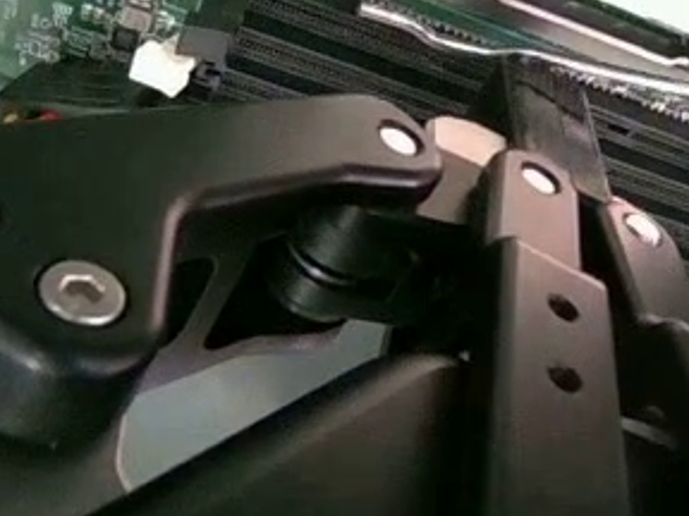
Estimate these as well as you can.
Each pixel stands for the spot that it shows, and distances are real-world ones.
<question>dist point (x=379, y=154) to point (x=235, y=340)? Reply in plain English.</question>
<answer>About 2.6 cm apart.</answer>
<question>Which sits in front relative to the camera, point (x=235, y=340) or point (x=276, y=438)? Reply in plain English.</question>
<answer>point (x=276, y=438)</answer>
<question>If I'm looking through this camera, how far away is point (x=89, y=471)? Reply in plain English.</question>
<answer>It's about 7.5 cm away.</answer>
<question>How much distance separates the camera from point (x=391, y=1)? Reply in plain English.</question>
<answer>I'd estimate 15.1 cm.</answer>
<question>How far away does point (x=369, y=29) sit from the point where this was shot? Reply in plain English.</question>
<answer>I'd estimate 15.5 cm.</answer>
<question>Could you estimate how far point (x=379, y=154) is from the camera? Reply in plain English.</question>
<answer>Depth: 10.7 cm.</answer>
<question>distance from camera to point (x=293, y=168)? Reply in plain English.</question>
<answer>It's roughly 9.8 cm from the lens.</answer>
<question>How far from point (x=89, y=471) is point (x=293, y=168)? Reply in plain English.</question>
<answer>About 3.7 cm, straight-line.</answer>
